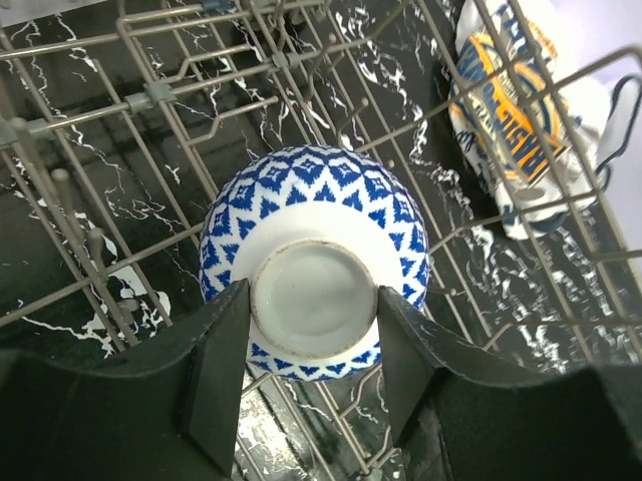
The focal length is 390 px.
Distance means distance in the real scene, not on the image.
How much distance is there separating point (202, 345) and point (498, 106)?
45.7cm

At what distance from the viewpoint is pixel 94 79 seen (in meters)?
0.273

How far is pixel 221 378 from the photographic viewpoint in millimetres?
106

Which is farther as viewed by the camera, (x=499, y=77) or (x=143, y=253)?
(x=499, y=77)

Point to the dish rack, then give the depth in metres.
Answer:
[150,95], 0.247 metres

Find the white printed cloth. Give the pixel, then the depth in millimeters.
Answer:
(522, 130), 445 millimeters

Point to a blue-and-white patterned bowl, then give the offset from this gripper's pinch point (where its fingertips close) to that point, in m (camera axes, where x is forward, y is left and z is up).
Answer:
(313, 225), offset (-0.002, 0.001, 0.026)

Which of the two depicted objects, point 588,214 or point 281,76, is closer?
point 281,76

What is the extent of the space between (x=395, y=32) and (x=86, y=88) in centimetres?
31.6

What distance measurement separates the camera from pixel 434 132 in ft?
1.413

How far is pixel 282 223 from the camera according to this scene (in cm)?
14.9

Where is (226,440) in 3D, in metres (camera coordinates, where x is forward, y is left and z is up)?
(0.111, 0.027, -0.056)

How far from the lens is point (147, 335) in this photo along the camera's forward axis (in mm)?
95

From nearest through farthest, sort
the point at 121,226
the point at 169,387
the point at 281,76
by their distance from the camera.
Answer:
the point at 169,387 < the point at 121,226 < the point at 281,76

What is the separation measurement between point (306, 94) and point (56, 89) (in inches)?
7.43

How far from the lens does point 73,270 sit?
0.223m

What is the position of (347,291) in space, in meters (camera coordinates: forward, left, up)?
(0.144, -0.009, -0.017)

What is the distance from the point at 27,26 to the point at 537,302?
547 millimetres

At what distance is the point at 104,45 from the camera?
0.279 metres

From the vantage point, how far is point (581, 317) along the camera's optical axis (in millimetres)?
510
